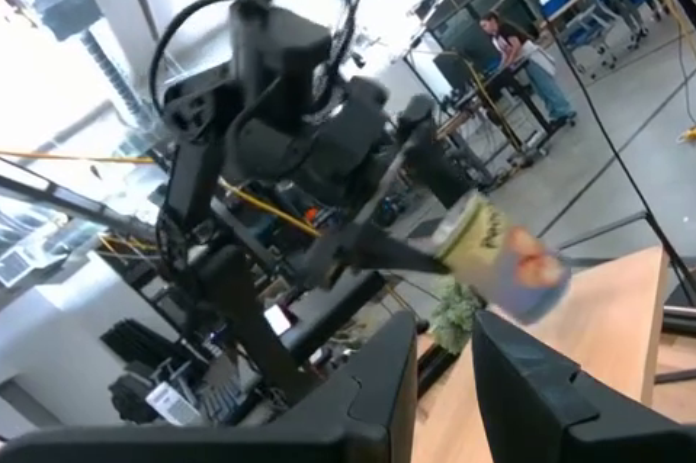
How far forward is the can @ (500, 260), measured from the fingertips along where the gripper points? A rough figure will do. 23cm
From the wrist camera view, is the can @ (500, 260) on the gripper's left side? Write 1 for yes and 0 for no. 0
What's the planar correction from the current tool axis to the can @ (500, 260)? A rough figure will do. 6cm to the right, then 8cm down
